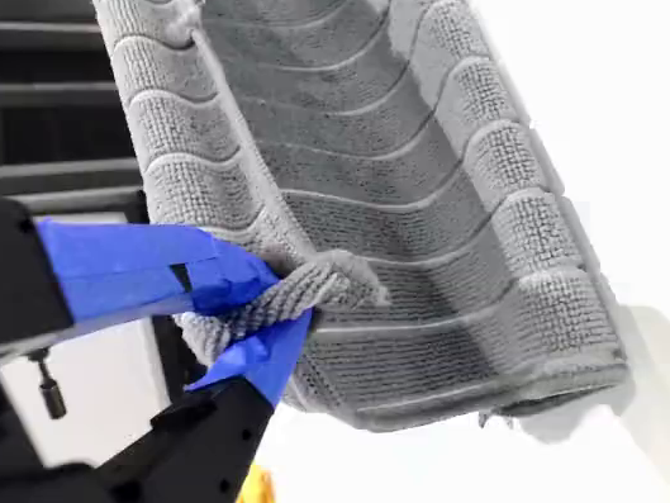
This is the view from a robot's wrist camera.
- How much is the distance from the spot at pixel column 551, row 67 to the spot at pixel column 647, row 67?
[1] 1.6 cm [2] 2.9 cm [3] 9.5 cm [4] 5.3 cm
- [2] 2.9 cm
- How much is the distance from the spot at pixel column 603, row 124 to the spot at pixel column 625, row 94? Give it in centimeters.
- 0.9 cm
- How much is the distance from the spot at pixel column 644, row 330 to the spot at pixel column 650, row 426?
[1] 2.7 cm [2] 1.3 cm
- [1] 2.7 cm
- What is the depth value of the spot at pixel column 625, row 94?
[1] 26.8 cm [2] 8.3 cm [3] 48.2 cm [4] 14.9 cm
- [4] 14.9 cm
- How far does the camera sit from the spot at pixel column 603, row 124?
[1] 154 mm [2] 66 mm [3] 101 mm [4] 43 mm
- [1] 154 mm
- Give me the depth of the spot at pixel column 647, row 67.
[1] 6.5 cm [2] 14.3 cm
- [2] 14.3 cm
